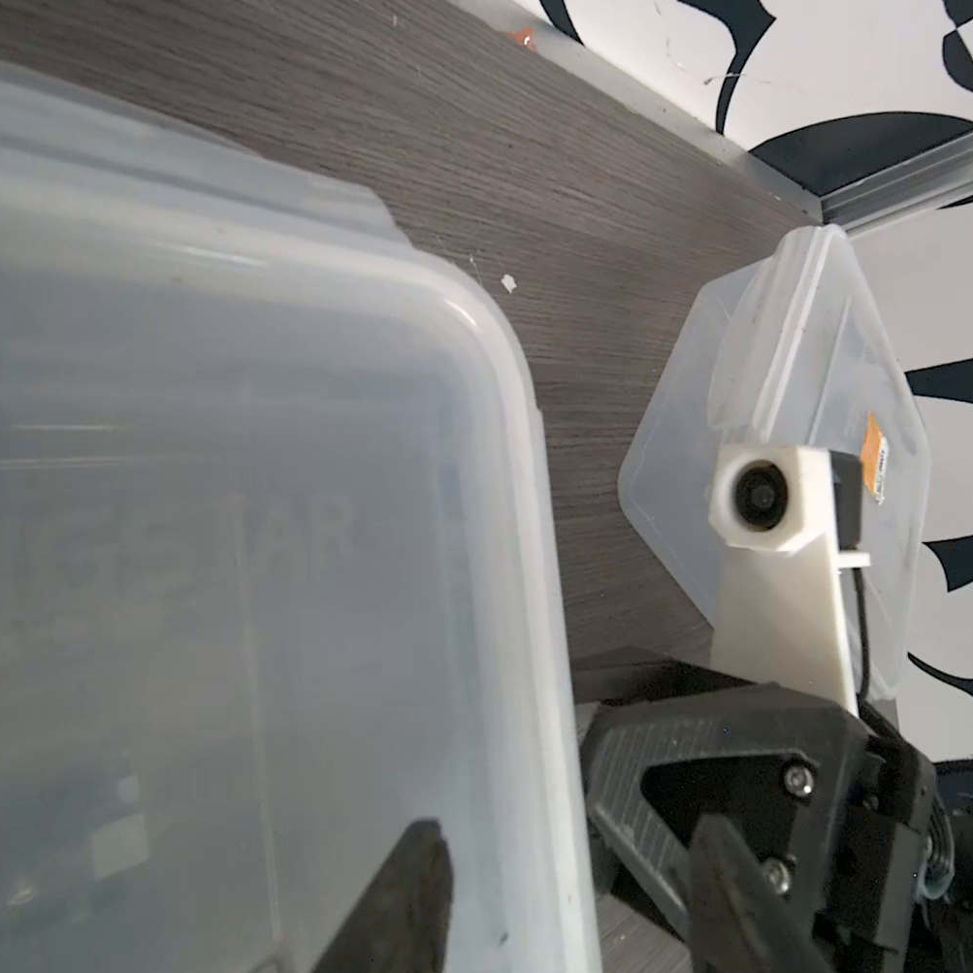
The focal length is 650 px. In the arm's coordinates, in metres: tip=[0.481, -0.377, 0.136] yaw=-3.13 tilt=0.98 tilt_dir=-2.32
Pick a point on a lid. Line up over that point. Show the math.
Lid: pixel (81, 550)
Going straight down, the gripper lands at: (243, 746)
Gap right in the image ≈ -0.041 m
Gap up in the image ≈ 0.046 m
Image right, in the arm's axes = (cos(yaw), sin(yaw)) = (cos(-3.13), sin(-3.13)) = (-1.000, -0.012)
Image up, in the arm's axes = (-sin(yaw), cos(yaw)) = (0.012, -1.000)
Move = gap right × image right + gap up × image up = -0.041 × (-1.000, -0.012) + 0.046 × (0.012, -1.000) = (0.042, -0.046) m
Goal = tip + move = (0.481, -0.377) + (0.042, -0.046) = (0.523, -0.423) m
Length of the move = √(0.042² + (-0.046)²) = 0.062 m
Lined up before moving (within 0.02 m)? 0.062 ≥ 0.02, so no
